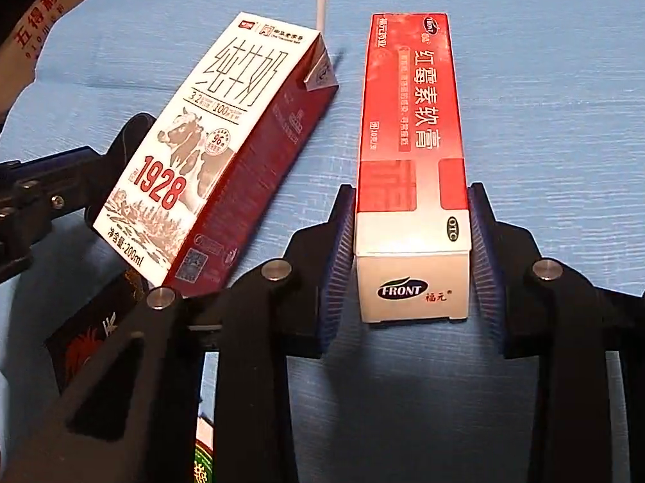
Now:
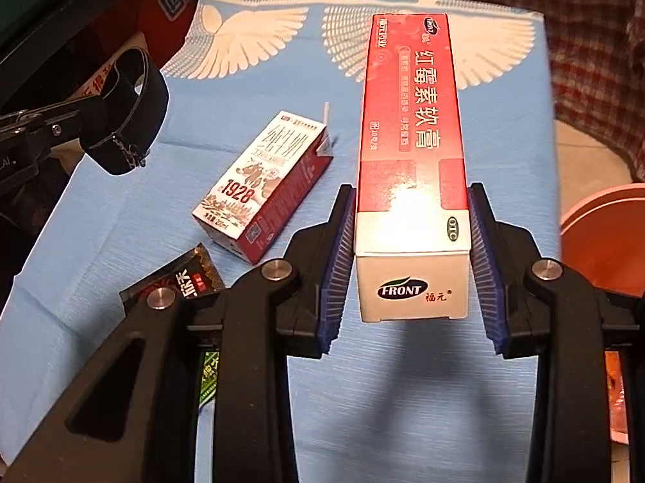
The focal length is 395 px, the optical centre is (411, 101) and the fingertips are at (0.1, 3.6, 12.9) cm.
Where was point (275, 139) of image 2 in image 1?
[227, 66]
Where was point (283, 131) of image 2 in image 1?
[243, 49]
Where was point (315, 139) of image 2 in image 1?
[300, 59]
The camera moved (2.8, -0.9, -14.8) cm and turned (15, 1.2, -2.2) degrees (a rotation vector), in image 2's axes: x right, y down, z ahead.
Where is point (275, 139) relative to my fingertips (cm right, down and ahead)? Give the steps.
Match in image 1: (227, 66)
Lens distortion: large, but it mostly cancels out here
Without the rotation = (227, 66) rotated by (-15, -1.2, 2.2) degrees = (215, 163)
Parallax in x = 215 - 275 = -60 px
Pixels from centre = 215 - 411 = -196 px
Depth = (focal length * move right - pixels from centre * move ahead) / parallax = (395 * 2.8 - (-196) * (-14.8)) / (-60) = (1106 - 2900.8) / (-60) = -1794.8 / (-60) = 29.9 cm
Right of the camera ~ -10.7 cm
Down from the camera ~ 3.0 cm
From the fingertips = (right, down, depth) - fingertips = (-10.7, 3.0, 29.9) - (0.1, 3.6, 12.9) = (-10.8, -0.6, 17.0) cm
Between the fingers? no
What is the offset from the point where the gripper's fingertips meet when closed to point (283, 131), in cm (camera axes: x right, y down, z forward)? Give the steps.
Match in image 1: (243, 49)
Lens distortion: small
Without the rotation = (243, 49) rotated by (-15, -1.2, 2.2) degrees = (234, 146)
Parallax in x = 234 - 283 = -49 px
Pixels from centre = 234 - 411 = -177 px
Depth = (focal length * move right - pixels from centre * move ahead) / parallax = (395 * 2.8 - (-177) * (-14.8)) / (-49) = (1106 - 2619.6) / (-49) = -1513.6 / (-49) = 30.9 cm
Right of the camera ~ -10.3 cm
Down from the camera ~ 2.4 cm
From the fingertips = (right, down, depth) - fingertips = (-10.3, 2.4, 30.9) - (0.1, 3.6, 12.9) = (-10.4, -1.2, 18.0) cm
Between the fingers? no
